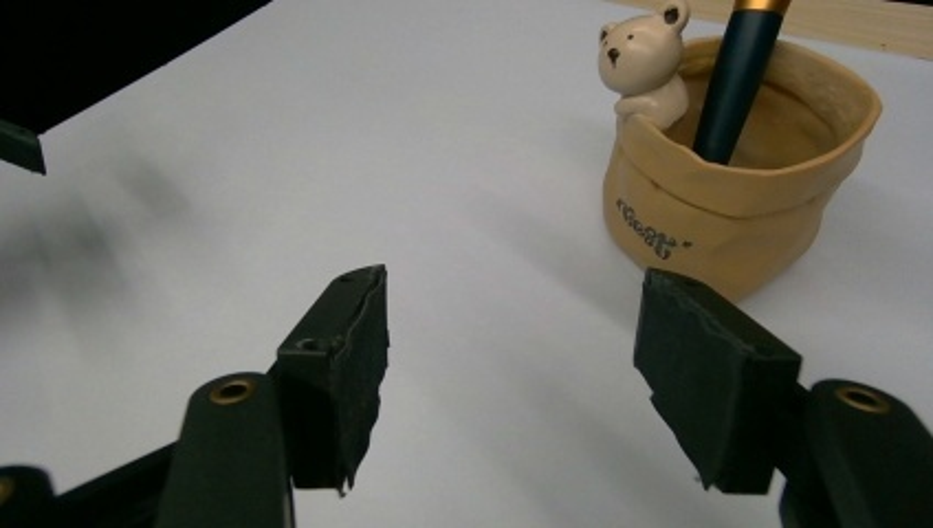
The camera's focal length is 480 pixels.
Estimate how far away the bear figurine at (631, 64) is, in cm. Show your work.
Actual size ≈ 2.5 cm
Edge pixels: (599, 64), (678, 64)
Size in the image = 678 - 599 = 79 px
Distance from the camera = focal length * actual size / size in the image = 480 * 2.5 / 79 = 15.2 cm
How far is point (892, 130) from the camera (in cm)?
23.1
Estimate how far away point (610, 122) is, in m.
0.28
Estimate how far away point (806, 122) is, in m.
0.17
